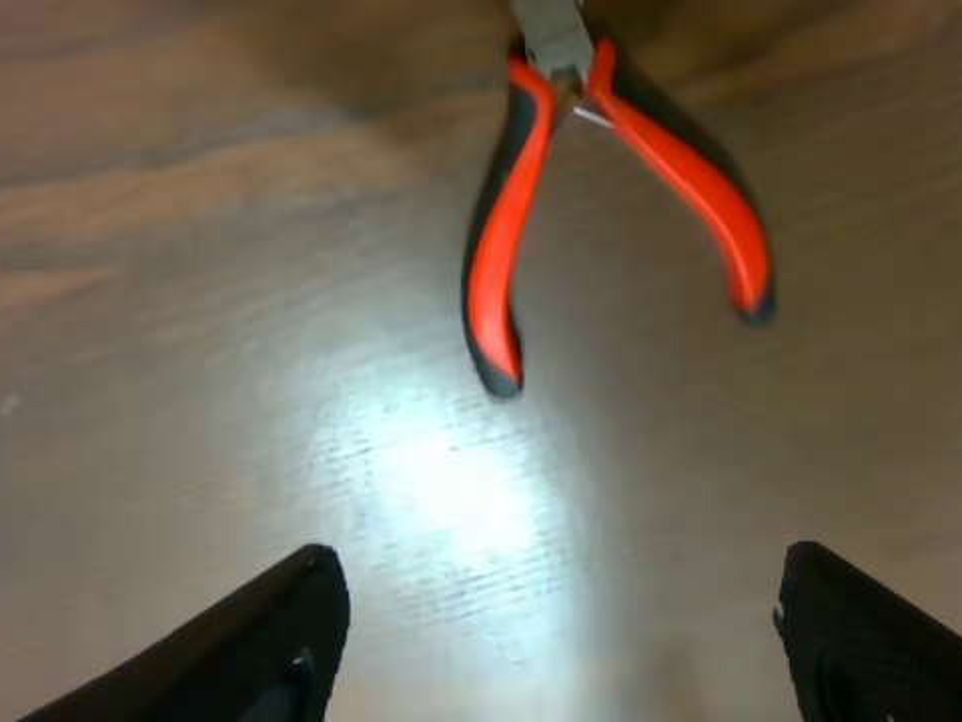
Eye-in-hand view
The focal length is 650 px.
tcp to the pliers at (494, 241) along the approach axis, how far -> approximately 3.1 inches
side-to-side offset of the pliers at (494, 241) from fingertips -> left: 0.5 inches
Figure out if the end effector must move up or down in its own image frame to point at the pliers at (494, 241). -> up
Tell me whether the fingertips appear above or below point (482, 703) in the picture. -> above
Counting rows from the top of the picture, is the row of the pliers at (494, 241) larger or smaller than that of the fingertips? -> smaller
